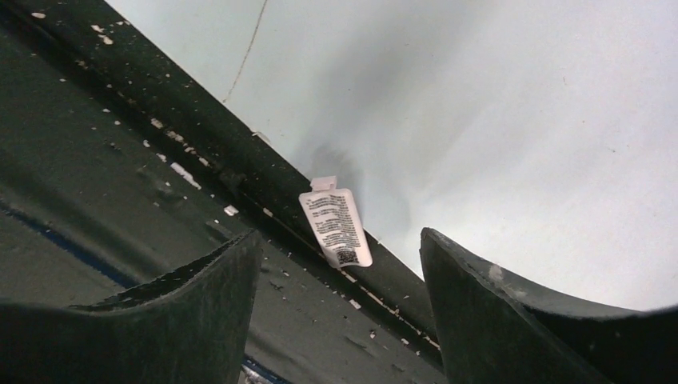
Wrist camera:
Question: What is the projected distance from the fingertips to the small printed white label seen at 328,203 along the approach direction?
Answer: 1.3 centimeters

